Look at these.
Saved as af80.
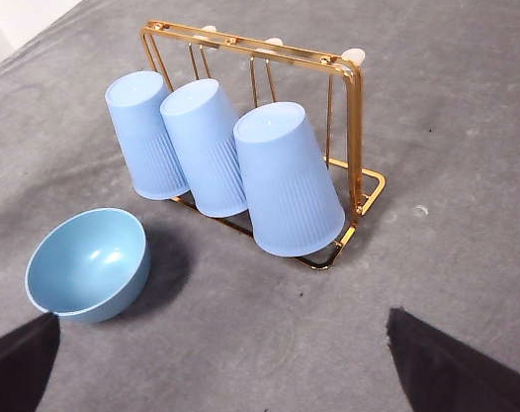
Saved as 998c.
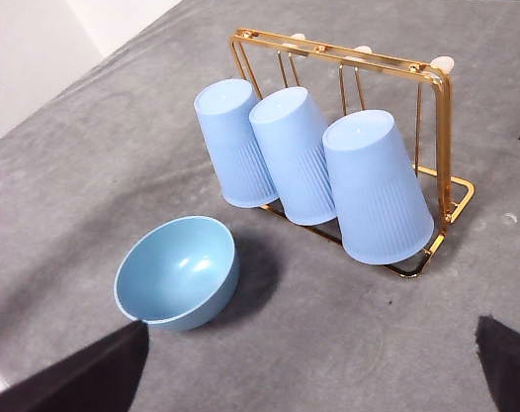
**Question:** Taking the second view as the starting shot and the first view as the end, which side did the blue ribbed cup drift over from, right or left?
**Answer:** Right.

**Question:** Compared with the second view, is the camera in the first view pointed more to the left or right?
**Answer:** Right.

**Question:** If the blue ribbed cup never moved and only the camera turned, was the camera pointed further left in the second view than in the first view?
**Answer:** Yes.

